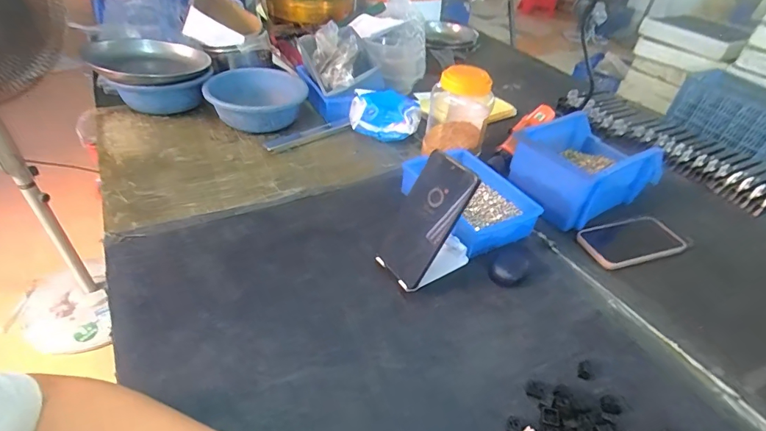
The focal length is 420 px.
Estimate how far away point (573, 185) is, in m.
0.681
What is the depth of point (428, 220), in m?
0.499
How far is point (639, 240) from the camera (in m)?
0.647
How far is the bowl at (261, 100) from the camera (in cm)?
88.5
